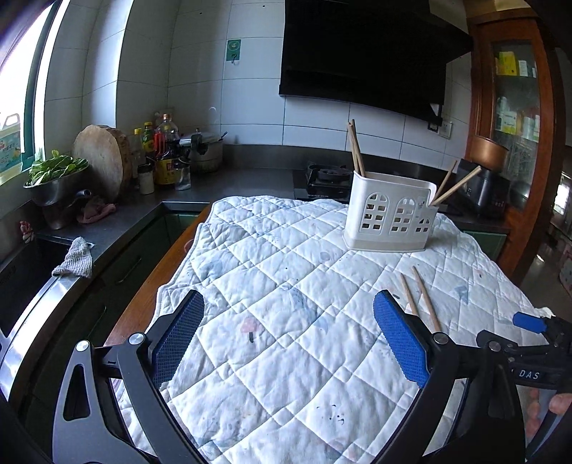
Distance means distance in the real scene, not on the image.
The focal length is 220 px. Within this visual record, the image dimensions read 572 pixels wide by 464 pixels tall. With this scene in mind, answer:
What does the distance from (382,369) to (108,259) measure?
571 millimetres

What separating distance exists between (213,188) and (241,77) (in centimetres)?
63.9

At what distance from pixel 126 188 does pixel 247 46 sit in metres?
0.892

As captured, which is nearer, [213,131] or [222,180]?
[222,180]

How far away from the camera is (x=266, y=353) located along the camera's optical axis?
0.216 m

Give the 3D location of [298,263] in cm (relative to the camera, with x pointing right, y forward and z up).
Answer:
(1.7, 37.1, -5.5)

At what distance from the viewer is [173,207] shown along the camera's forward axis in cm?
65.7

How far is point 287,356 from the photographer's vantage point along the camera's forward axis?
21.4cm

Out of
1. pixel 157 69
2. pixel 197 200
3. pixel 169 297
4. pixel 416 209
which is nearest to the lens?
pixel 169 297

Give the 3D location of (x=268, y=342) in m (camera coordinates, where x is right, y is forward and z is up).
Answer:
(-0.024, 0.230, -0.128)

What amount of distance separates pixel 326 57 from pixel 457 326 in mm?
1097

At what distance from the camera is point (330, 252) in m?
0.403

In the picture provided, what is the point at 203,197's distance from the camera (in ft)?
2.251

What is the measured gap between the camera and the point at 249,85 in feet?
3.034

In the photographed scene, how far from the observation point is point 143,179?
67.2cm

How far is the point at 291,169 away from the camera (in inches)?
43.35

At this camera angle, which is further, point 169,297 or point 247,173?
point 247,173

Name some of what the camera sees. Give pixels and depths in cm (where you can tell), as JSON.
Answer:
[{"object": "rag", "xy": [75, 259]}, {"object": "dark counter", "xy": [118, 221], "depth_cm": 50.0}]
